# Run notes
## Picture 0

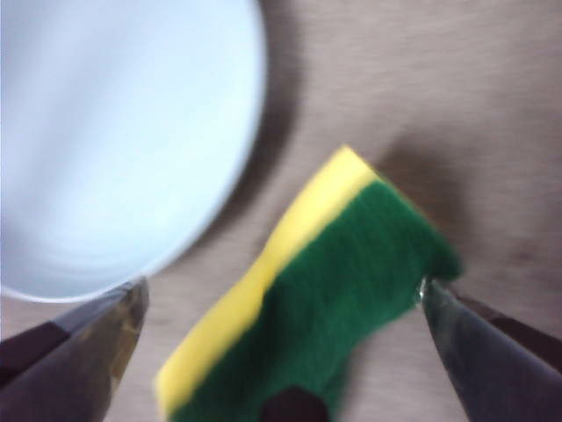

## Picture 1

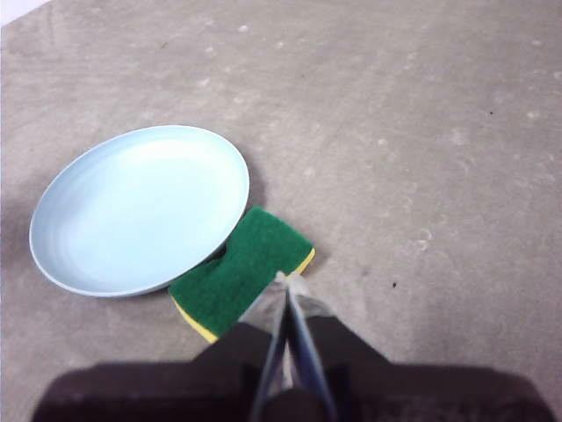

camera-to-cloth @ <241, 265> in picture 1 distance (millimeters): 299
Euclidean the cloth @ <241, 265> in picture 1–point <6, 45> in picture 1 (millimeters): 635
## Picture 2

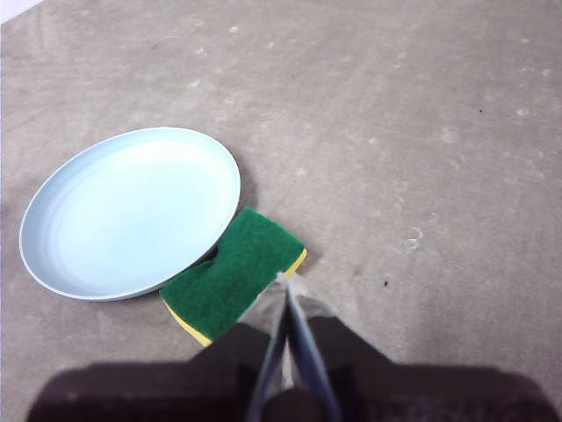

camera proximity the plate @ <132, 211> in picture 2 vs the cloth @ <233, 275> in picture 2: cloth
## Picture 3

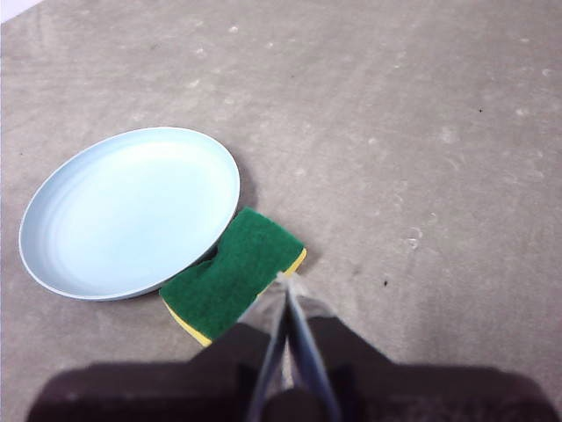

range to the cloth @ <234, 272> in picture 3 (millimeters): 294
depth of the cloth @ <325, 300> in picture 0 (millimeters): 133
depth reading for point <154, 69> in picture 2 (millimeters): 548
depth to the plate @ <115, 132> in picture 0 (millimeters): 201
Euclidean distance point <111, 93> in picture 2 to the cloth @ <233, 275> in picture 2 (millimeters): 359
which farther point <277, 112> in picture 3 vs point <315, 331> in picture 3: point <277, 112> in picture 3
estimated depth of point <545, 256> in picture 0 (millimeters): 151
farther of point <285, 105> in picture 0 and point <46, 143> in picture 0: point <46, 143> in picture 0
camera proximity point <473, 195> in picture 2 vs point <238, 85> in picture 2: point <473, 195> in picture 2
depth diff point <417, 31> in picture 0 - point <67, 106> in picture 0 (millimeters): -38
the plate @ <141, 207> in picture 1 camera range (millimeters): 383
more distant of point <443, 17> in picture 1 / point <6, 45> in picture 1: point <6, 45> in picture 1
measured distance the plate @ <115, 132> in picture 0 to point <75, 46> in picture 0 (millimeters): 55
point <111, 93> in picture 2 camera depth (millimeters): 521
